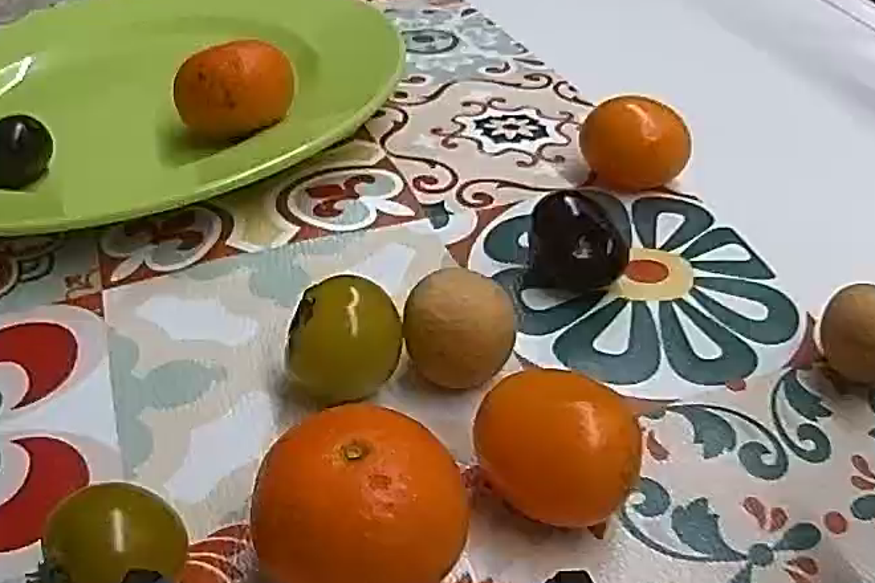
Input: does moving the green plate at (98, 62) to the tan fruit at (458, 327) mean bringing it closer to the camera or farther from the camera? Return JSON.
Output: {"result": "closer"}
Input: Someone wants to drag the tan fruit at (458, 327) to the small dark fruit at (12, 151). Do they drag it right or left in the picture? Return JSON.
Output: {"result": "left"}
Input: So the gripper opens to 7.3 centimetres. Is the smaller orange at (558, 445) narrow enough for it? Return JSON.
Output: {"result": true}
Input: Relative to the tan fruit at (458, 327), which way is the green plate at (98, 62) in the photo: right or left? Return JSON.
Output: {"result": "left"}
Input: Would the tan fruit at (458, 327) be narrow enough for fingers opened to 5 centimetres? Return JSON.
Output: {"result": true}
Input: In comparison with the smaller orange at (558, 445), is the small dark fruit at (12, 151) positioned left or right in the photo? Return JSON.
Output: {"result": "left"}
